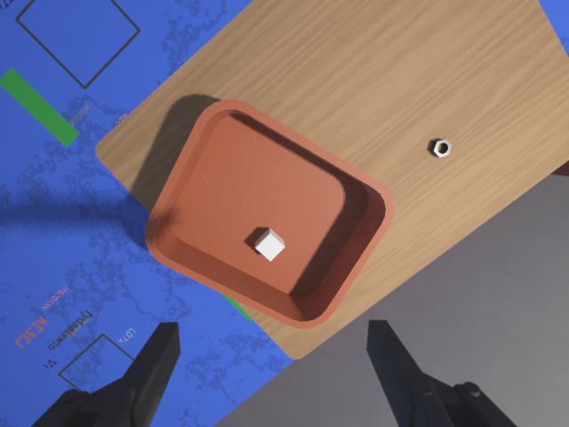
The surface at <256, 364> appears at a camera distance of 14.7 inches.
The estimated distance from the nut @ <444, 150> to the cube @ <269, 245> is 7.9 inches.
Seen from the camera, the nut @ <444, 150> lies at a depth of 12.7 inches.
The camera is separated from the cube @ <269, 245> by 12.5 inches.
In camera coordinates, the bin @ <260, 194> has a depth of 12.8 inches.
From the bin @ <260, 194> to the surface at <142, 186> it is 4.6 inches.
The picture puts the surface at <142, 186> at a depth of 12.7 inches.
